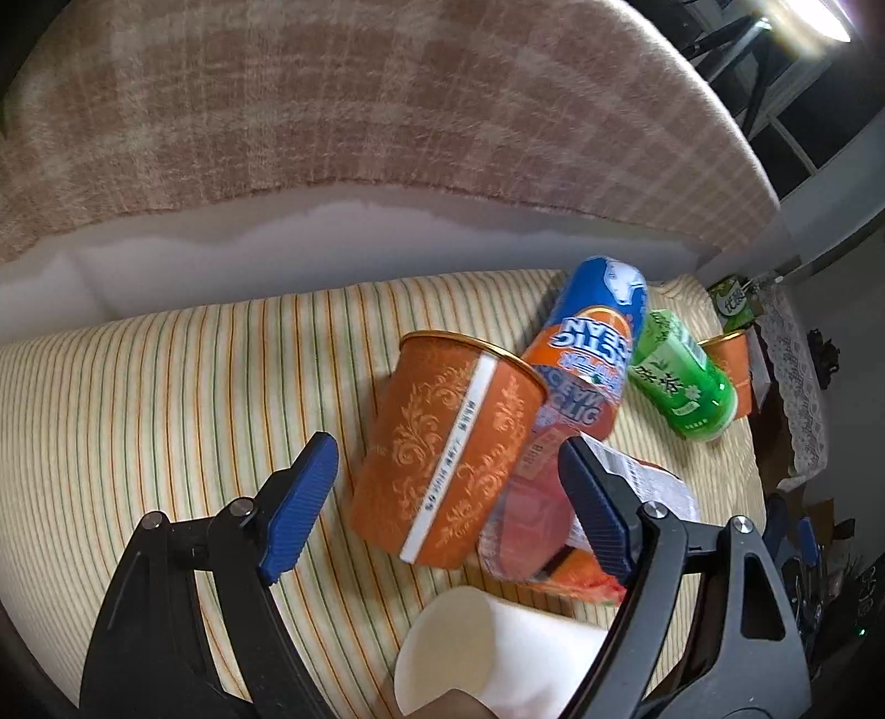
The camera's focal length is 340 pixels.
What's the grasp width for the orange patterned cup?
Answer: 2.3 inches
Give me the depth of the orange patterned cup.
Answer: 4.5 inches
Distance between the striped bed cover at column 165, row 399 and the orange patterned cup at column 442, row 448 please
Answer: 5.6 inches
